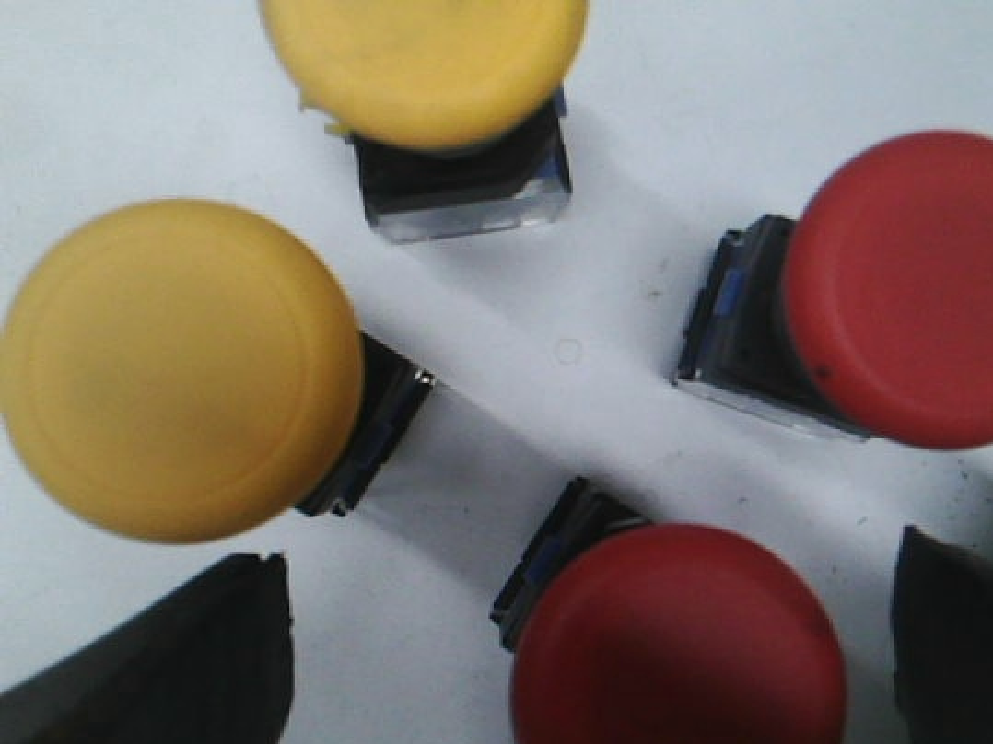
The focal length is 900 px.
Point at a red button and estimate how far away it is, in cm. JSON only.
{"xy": [682, 695], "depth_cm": 10.1}
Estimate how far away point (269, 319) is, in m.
0.10
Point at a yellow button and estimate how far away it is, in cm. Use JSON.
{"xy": [181, 369], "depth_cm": 9.7}
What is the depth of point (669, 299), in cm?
18.0
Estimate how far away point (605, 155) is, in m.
0.18
